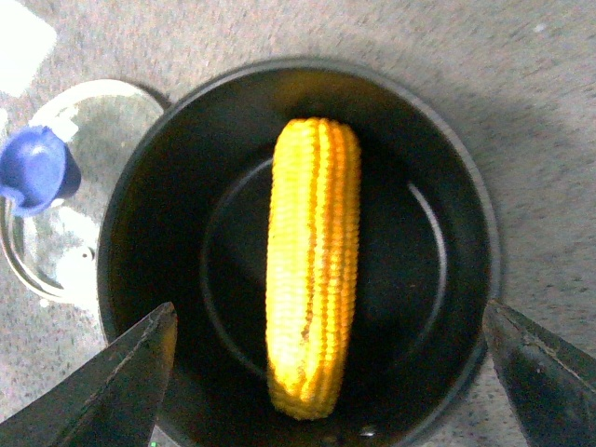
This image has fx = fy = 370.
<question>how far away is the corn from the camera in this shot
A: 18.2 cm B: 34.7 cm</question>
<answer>A</answer>
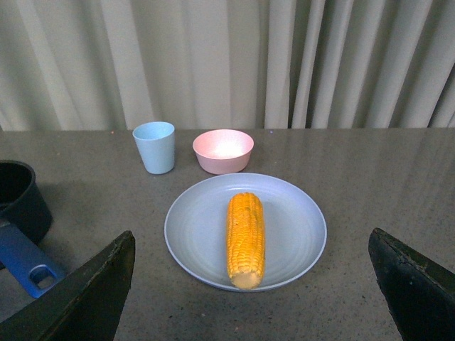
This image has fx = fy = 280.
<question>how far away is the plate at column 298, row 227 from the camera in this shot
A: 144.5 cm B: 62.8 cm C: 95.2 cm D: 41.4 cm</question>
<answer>D</answer>
